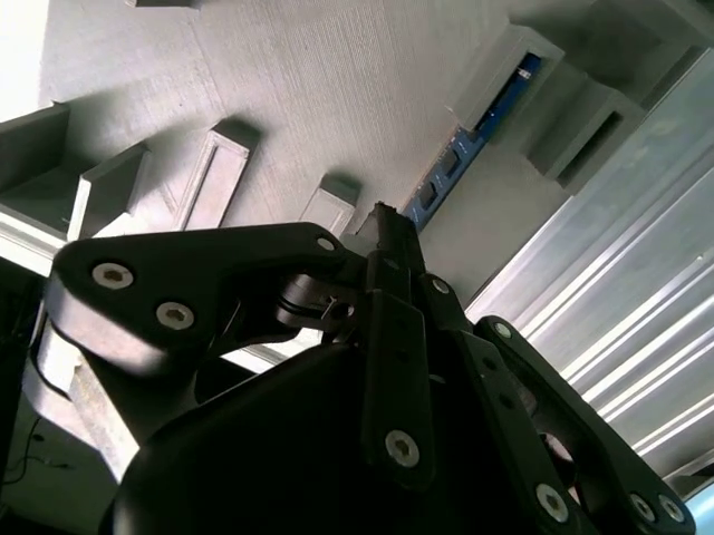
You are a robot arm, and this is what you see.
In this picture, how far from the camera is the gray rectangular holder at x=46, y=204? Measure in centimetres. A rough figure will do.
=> It's about 17 centimeters away.
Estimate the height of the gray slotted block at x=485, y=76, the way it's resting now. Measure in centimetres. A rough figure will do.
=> It's 3 centimeters tall.
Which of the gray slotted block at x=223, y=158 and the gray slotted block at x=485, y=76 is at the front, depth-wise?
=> The gray slotted block at x=485, y=76, by the look of it.
